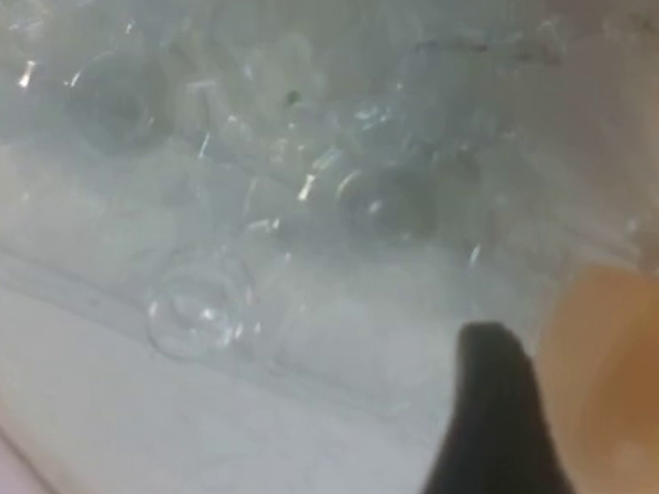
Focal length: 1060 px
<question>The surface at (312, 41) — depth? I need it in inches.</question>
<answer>6.9 in</answer>
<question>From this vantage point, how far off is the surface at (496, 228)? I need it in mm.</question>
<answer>182 mm</answer>
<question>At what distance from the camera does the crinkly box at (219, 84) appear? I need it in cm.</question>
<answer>18.0 cm</answer>
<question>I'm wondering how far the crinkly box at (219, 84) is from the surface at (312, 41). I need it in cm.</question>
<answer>1.8 cm</answer>
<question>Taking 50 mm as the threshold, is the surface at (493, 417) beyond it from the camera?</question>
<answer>yes</answer>
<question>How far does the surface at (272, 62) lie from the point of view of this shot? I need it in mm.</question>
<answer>177 mm</answer>
